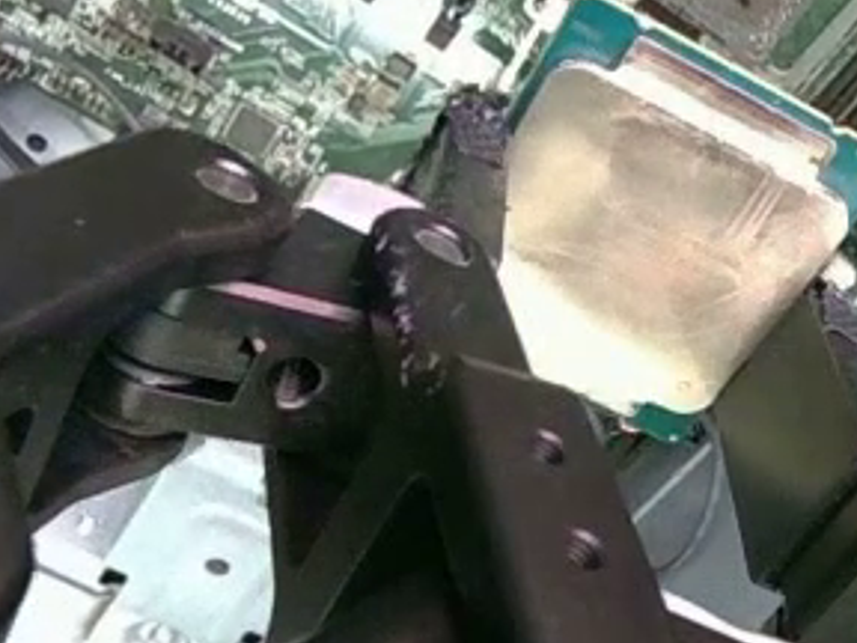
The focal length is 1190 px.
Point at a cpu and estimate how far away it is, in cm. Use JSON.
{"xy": [668, 230], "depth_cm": 14.8}
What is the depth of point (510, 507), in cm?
7.9
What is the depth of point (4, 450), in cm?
6.9
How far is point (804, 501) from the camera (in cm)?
13.2
